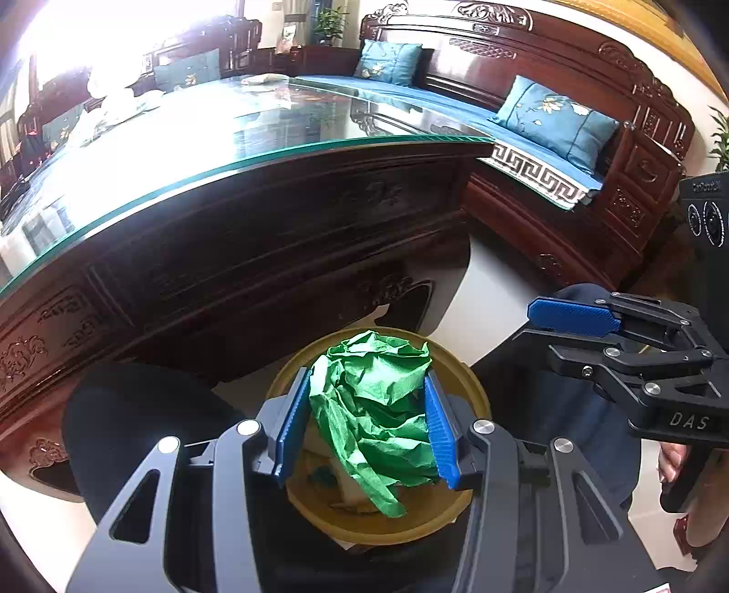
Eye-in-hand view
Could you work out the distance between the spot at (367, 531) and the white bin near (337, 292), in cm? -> I can't answer that: there isn't a white bin in the photo.
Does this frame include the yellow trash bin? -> yep
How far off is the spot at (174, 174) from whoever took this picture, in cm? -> 15.6 centimeters
